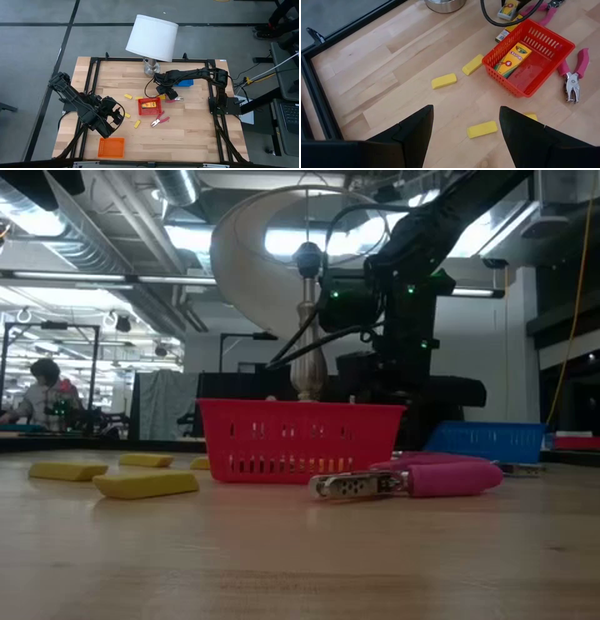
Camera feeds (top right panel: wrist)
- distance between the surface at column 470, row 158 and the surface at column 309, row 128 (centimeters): 36.1
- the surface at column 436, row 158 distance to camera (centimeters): 29.6
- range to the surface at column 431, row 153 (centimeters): 30.0
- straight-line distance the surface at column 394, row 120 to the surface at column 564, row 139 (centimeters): 32.5
